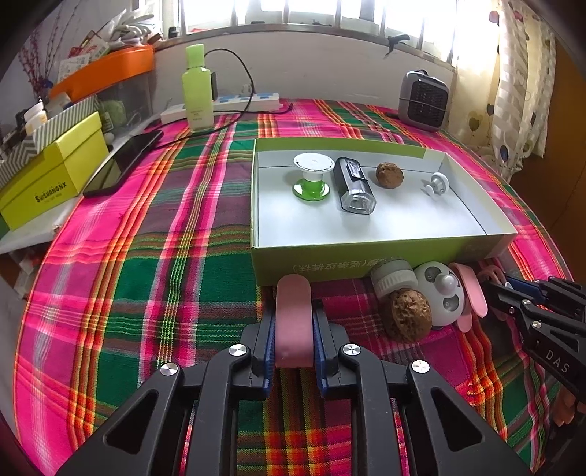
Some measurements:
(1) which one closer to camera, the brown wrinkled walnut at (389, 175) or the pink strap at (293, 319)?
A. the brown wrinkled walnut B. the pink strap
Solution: B
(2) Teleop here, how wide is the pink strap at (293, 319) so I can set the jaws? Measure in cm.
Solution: 1.7 cm
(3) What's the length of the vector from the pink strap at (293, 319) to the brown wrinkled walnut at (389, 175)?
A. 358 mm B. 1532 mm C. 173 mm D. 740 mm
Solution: C
